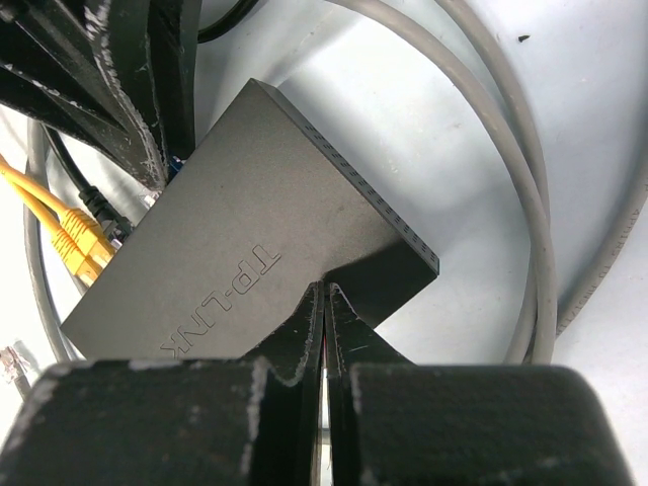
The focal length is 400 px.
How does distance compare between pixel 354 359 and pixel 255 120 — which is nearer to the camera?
pixel 354 359

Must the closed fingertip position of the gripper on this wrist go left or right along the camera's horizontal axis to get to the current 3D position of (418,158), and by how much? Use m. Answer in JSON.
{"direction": "right", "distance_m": 0.038}

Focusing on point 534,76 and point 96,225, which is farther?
point 96,225

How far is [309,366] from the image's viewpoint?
75mm

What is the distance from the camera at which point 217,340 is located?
0.181 meters

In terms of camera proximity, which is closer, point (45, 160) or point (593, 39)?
point (593, 39)

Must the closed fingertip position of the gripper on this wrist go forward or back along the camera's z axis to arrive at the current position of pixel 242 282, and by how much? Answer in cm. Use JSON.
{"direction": "forward", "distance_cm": 2.1}

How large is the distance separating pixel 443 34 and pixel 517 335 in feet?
0.392

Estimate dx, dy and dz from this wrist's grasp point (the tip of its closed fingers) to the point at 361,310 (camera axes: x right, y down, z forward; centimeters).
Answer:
(1.4, 0.9, 0.7)

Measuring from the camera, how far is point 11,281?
0.247 m

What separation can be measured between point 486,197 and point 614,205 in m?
0.044

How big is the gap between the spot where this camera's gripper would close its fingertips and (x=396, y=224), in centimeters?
3.7

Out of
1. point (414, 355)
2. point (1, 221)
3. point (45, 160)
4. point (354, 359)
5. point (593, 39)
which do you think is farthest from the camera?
point (1, 221)

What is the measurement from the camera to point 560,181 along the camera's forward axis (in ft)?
0.484

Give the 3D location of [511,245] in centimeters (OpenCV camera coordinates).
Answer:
(7.3, 0.0, 15.8)

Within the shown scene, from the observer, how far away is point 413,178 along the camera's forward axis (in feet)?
0.536

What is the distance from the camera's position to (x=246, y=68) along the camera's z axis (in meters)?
0.173

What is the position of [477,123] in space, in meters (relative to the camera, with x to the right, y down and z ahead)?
(0.057, -0.047, 0.152)

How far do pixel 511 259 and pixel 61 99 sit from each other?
6.98 inches

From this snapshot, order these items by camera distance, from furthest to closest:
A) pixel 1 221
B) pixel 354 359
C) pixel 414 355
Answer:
pixel 1 221, pixel 414 355, pixel 354 359

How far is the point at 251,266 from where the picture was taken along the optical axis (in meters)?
0.167

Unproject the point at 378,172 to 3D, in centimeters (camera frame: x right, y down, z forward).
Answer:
(2.1, -3.1, 16.7)

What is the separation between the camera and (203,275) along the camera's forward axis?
0.176m

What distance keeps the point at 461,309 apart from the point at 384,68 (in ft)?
0.343

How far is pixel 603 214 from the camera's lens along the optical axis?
0.145m

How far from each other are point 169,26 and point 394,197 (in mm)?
103

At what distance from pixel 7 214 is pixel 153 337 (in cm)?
13.2
